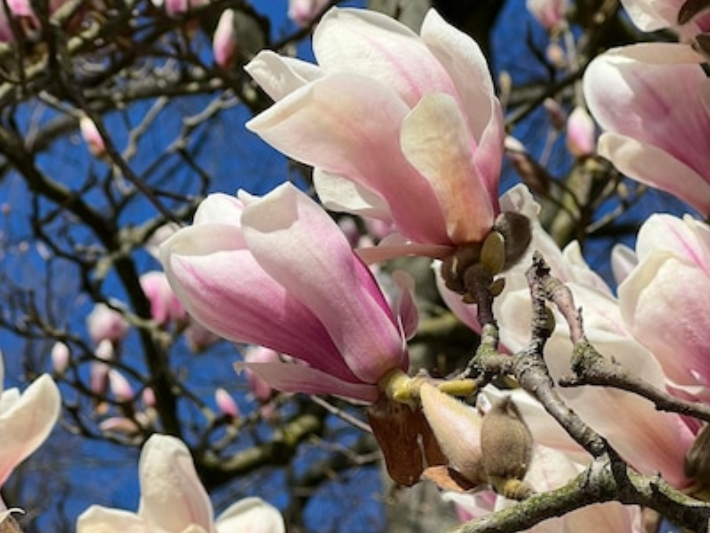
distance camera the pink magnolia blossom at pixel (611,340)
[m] around 0.568 metres
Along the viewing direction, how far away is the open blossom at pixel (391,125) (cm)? around 52.9 centimetres
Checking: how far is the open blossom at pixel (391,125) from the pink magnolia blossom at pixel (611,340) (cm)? around 9.5 centimetres
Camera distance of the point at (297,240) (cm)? around 52.2 centimetres
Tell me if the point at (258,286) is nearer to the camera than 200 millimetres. nope
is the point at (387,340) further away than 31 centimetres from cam yep
